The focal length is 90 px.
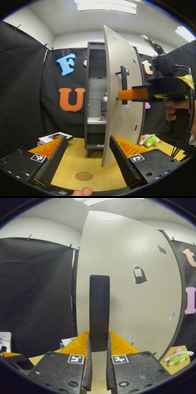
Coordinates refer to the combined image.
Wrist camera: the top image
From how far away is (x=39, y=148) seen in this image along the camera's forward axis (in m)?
0.079

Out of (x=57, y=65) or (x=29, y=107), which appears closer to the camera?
(x=29, y=107)

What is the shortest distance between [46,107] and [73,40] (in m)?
1.580

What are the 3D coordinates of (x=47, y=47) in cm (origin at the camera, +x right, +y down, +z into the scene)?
(-72.8, -86.5, 93.7)

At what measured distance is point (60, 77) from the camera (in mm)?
950

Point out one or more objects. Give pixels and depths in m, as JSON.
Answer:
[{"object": "cabinet", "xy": [91, 89], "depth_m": 0.750}, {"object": "door handle", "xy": [124, 81], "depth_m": 0.269}, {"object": "tabletop", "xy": [75, 163], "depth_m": 0.407}]

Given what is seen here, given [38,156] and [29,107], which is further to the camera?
[29,107]

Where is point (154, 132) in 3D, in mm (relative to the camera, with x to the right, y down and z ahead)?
(794, 532, 941)

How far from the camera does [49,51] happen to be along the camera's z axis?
94.7 centimetres

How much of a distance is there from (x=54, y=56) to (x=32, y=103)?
2.469ft

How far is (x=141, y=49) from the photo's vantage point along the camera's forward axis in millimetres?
1263

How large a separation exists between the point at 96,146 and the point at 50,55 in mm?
1292

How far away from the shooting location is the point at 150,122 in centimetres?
94.8

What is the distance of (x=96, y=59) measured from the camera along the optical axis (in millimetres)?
769

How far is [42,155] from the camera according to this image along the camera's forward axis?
0.202 ft

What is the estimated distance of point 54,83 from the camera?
0.923 m

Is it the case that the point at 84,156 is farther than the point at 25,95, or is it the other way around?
the point at 25,95

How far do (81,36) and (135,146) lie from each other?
2088 millimetres
